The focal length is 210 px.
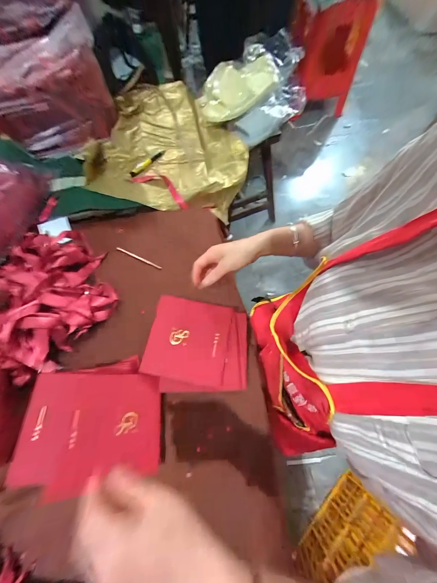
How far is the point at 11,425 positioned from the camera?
0.333m

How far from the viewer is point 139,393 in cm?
34.9

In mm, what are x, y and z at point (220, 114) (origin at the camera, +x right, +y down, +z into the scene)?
(5, -537, 635)

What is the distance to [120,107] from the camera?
62.6cm

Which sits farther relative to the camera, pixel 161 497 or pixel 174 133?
pixel 174 133

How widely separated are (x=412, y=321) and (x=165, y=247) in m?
0.704

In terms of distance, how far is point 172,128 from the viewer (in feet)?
2.080

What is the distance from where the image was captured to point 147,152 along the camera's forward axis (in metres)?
0.591

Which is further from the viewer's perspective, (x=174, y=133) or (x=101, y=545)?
(x=174, y=133)

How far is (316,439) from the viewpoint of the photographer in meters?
0.411

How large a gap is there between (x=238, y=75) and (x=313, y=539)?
1425mm

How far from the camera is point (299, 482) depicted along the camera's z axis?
0.770 meters

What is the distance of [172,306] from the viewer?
0.401 m

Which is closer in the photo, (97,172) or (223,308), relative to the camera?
(223,308)

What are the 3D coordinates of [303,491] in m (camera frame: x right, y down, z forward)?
(0.302, 0.712, 0.747)

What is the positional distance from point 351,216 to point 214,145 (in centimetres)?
53.2

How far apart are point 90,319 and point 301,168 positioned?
5.134 ft

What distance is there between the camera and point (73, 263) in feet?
1.470

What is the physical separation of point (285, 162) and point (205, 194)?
3.488ft

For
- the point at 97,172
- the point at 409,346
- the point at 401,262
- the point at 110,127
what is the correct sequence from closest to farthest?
the point at 409,346, the point at 401,262, the point at 97,172, the point at 110,127

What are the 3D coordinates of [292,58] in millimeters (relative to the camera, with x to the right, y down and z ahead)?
(230, -720, 648)

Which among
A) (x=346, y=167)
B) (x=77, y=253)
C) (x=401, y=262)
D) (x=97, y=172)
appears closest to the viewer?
(x=401, y=262)

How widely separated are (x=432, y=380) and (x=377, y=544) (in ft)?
2.425
